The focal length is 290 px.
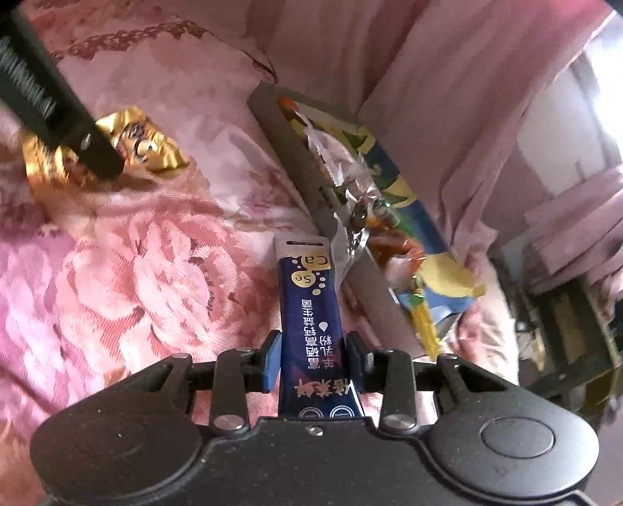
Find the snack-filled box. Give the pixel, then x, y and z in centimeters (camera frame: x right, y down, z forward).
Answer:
(288,144), at (-2.7, -12.7, 27.9)

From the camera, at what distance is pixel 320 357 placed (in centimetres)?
13.6

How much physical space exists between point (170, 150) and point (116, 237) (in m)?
0.065

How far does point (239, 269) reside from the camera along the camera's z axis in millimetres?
203

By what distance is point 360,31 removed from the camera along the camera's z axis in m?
0.380

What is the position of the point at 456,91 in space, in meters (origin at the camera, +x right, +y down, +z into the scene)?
(0.270, -0.337, 0.431)

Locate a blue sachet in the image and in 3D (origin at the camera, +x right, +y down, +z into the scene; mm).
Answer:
(315, 315), at (0, 26, 155)

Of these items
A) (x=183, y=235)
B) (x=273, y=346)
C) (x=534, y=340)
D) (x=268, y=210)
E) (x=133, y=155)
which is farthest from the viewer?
(x=534, y=340)

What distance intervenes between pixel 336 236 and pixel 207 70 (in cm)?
26.2

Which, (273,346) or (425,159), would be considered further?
(425,159)

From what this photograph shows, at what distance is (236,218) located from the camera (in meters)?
0.219

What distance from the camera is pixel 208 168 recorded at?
21.8cm

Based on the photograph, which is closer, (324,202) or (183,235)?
(183,235)

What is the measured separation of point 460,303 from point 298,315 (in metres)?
0.288

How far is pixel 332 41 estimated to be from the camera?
394 millimetres

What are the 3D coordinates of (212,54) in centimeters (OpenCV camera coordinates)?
(-13.9, -29.0, 29.7)

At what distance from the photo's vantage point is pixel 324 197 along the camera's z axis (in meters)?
0.263

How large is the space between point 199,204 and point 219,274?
0.176 feet

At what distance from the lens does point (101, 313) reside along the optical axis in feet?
0.398
